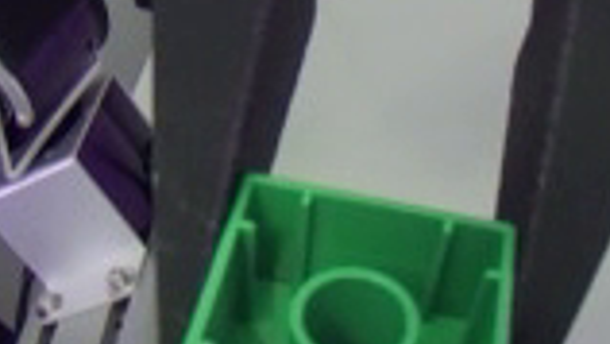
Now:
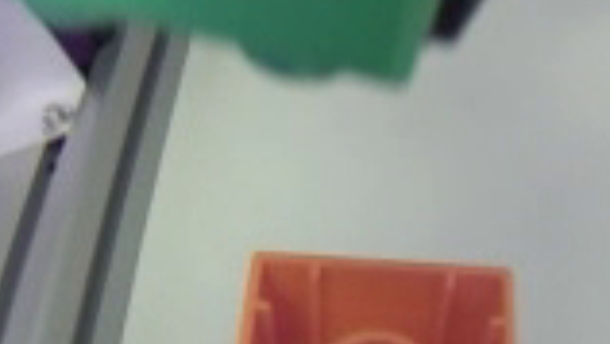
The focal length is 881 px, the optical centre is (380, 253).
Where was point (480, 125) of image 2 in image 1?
hidden
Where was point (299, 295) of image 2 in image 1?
moved
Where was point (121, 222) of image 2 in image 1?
out of view
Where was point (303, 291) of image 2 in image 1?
moved
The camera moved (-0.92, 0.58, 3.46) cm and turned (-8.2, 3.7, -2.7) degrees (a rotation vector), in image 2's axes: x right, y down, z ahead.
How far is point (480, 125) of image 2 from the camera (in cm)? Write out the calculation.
Same point in image 1: hidden, so can't triangulate
Depth ≈ 28.8 cm
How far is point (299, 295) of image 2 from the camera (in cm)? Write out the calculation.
Same point in image 1: it moved, so can't triangulate
Depth ≈ 11.7 cm
